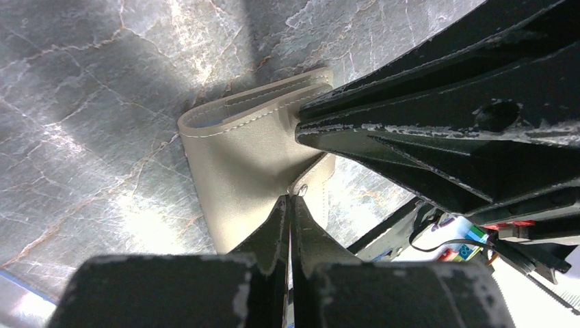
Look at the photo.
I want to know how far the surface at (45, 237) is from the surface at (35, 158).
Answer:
Roughly 3.7 cm.
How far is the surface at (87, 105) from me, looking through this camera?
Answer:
Roughly 9.7 cm.
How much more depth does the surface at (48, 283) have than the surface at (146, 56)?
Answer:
Roughly 2.9 cm.
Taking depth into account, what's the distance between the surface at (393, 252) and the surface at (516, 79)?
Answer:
Roughly 38.9 cm.
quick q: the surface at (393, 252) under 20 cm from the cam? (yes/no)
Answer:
No.
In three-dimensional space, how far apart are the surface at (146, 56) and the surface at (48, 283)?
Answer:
Roughly 10.9 cm.
